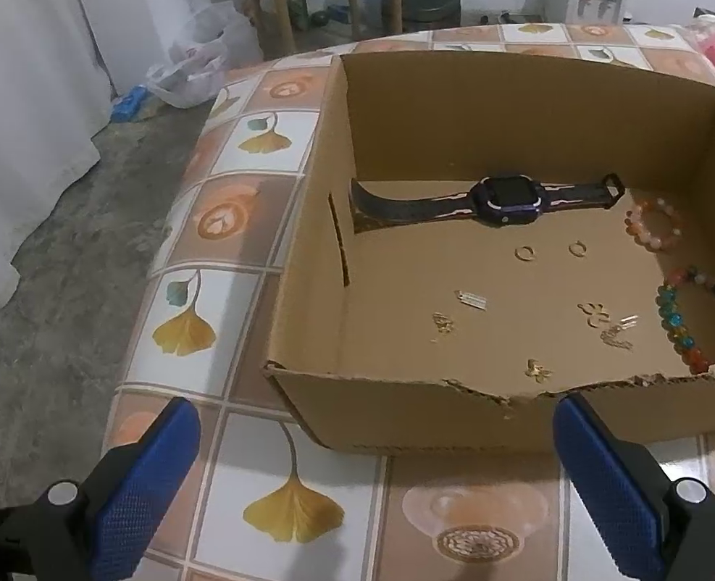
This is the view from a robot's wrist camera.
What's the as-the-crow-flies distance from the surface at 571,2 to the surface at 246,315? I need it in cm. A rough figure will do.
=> 172
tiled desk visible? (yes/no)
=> Yes
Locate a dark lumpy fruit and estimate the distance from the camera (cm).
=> Not in this picture
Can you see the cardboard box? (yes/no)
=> Yes
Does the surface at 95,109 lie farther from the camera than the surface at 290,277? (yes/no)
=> Yes
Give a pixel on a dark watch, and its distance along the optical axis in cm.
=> 502,201, 30 centimetres
